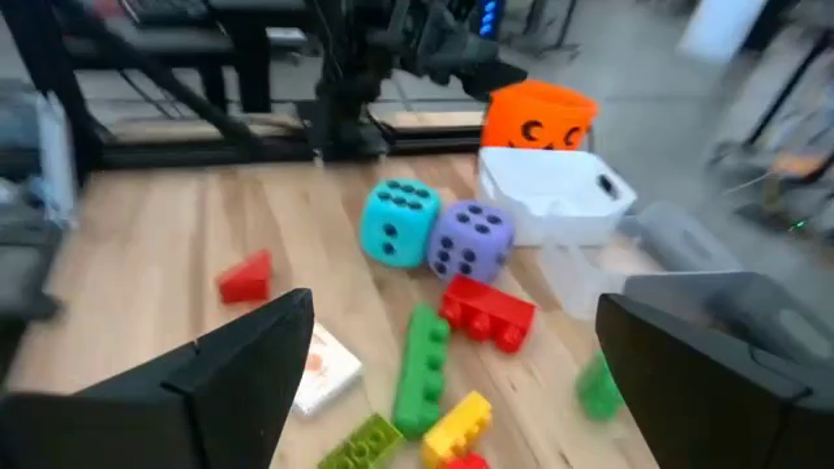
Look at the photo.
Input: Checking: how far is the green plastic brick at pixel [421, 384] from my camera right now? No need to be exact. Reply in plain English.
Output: Estimated at 366 mm.
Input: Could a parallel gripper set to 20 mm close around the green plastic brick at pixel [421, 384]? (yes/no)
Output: No
